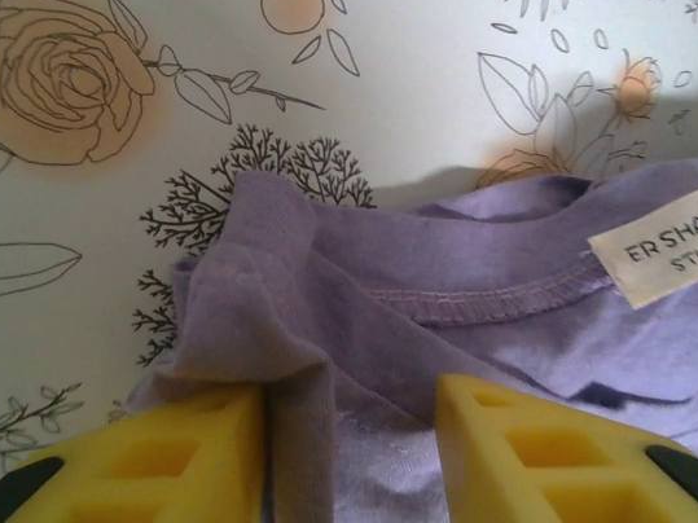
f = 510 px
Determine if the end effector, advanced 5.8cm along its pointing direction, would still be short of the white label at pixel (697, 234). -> Nope.
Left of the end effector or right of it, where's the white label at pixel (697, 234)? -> right
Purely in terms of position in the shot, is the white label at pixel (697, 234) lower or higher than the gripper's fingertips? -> Higher.
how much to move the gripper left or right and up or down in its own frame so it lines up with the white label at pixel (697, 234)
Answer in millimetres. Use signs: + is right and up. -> [74, 21]
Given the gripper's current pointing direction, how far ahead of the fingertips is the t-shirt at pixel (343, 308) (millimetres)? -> 11
